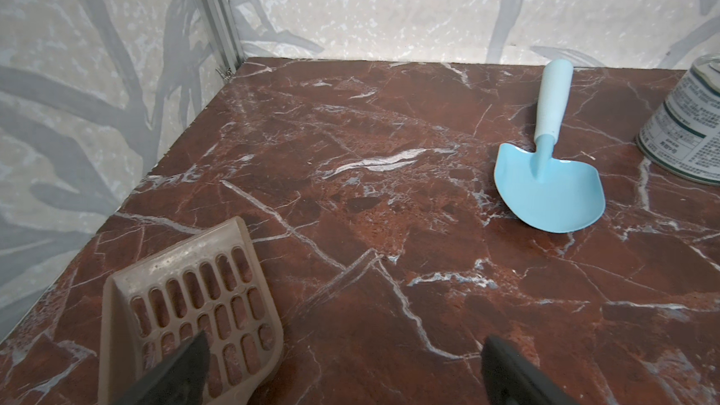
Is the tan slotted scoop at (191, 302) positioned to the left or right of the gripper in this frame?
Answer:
left
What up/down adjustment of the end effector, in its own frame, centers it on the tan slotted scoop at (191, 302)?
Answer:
0.050 m down
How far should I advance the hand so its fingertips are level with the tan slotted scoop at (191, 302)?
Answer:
0.069 m
